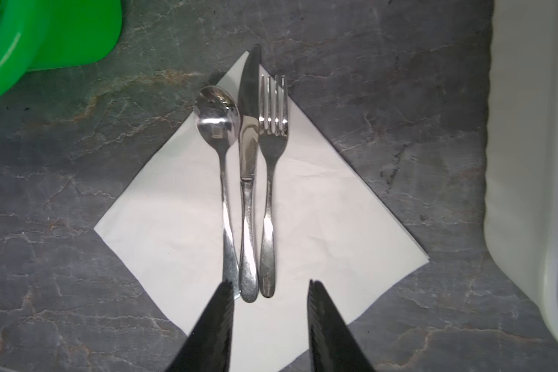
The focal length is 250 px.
Q1. Sweeping sideways from the photo's centre, which direction gets you to the white tray at pixel [530, 130] before you hit the edge, right or left?
A1. Right.

Q2. Suppose the photo fades out column by column, beginning on the right. Is the white tray at pixel [530, 130] gone before the middle of the picture?
A2. Yes.

